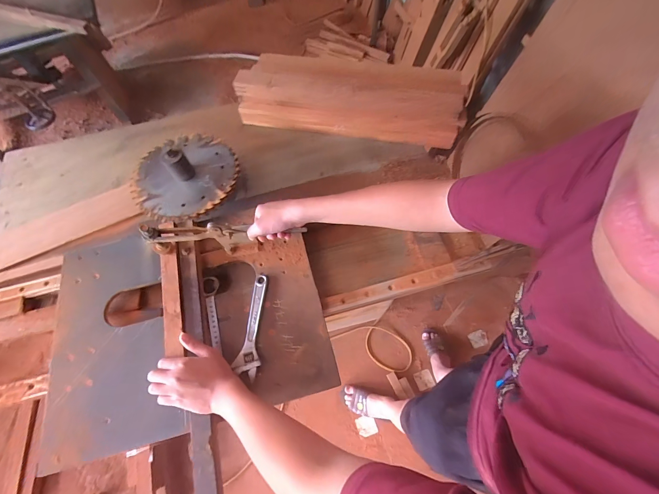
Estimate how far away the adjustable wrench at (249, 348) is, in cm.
54.7
